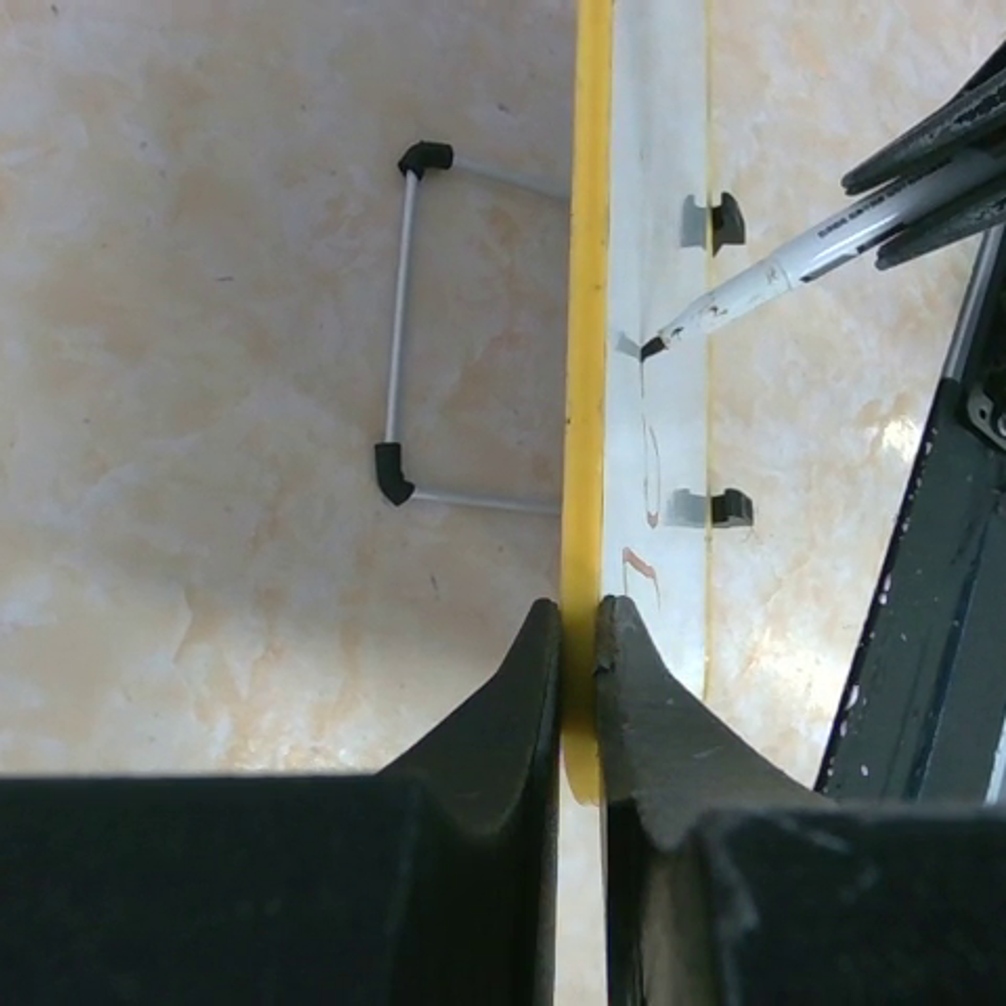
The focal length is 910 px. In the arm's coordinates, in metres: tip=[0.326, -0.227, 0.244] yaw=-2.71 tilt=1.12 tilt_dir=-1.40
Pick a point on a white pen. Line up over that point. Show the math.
White pen: at (893, 204)
Spot straight below the gripper: (314, 649)
Error right in the picture ≈ 0.065 m
Error up in the picture ≈ 0.086 m
Picture right, in the arm's axes = (cos(yaw), sin(yaw)) = (cos(-2.71), sin(-2.71)) = (-0.908, -0.418)
Picture up, in the arm's axes = (-sin(yaw), cos(yaw)) = (0.418, -0.908)
Move = error right × picture right + error up × picture up = 0.065 × (-0.908, -0.418) + 0.086 × (0.418, -0.908) = (-0.023, -0.105) m
Goal = tip + move = (0.326, -0.227) + (-0.023, -0.105) = (0.303, -0.332) m
Length of the move = √((-0.023)² + (-0.105)²) = 0.107 m
Lined up before moving (within 0.02 m)? 0.107 ≥ 0.02, so no
